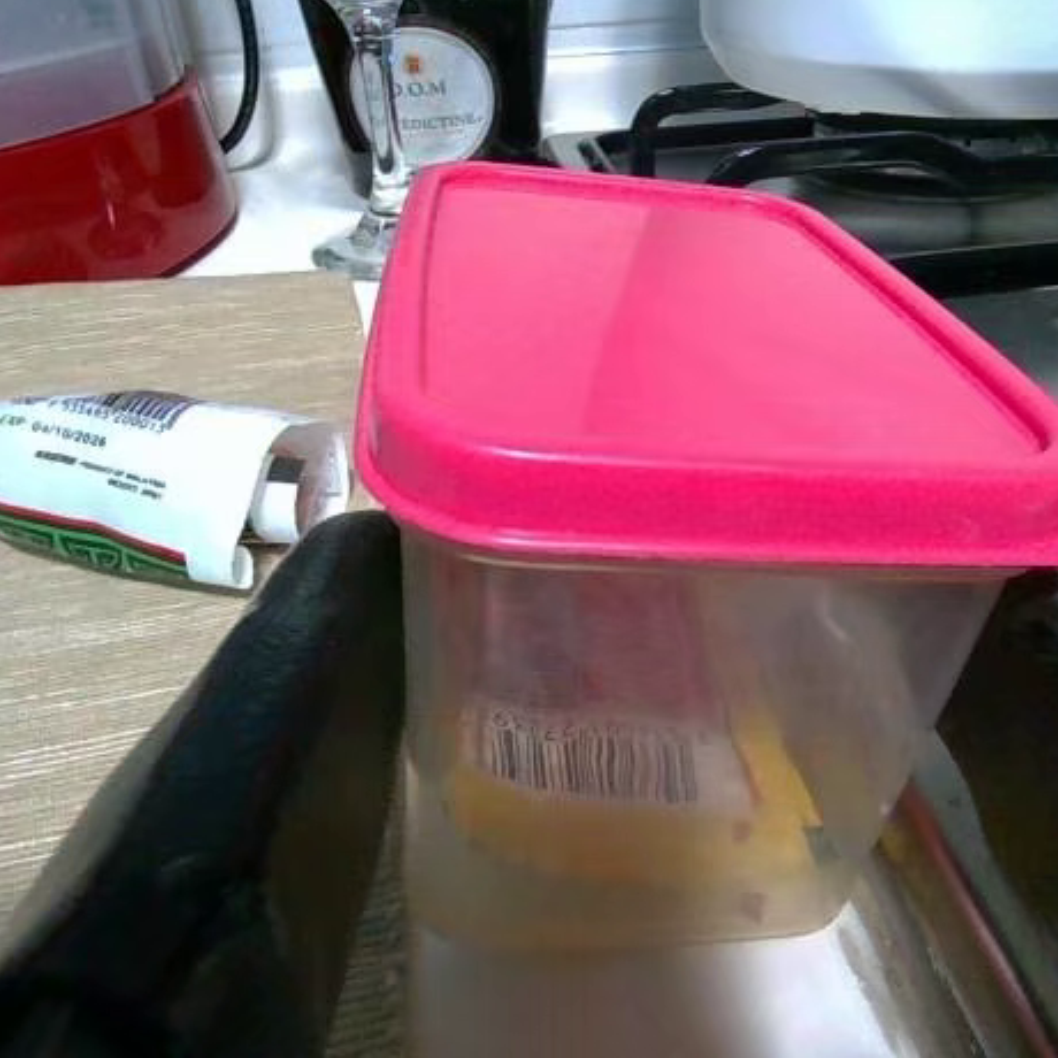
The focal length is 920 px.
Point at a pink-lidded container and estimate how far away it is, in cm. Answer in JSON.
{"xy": [718, 493], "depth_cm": 6.6}
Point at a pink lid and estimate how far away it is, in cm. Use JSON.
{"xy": [619, 366], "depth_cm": 8.6}
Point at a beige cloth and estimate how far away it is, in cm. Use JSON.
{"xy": [21, 668], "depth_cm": 15.0}
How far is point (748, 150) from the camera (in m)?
0.270
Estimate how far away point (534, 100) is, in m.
0.385
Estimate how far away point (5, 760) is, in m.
0.133
